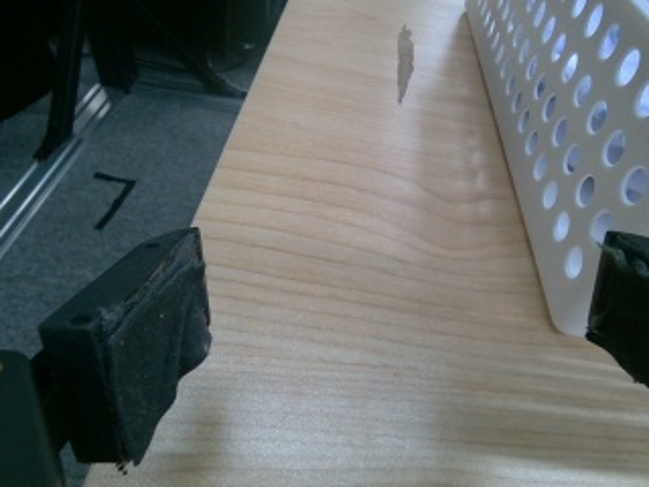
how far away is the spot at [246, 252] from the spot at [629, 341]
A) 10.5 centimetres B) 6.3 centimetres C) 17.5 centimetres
A
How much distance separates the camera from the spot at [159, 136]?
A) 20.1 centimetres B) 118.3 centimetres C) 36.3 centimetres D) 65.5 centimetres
B
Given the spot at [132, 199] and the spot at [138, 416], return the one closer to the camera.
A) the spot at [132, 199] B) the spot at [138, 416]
B
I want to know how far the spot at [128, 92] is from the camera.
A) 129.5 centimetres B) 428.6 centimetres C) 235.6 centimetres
A
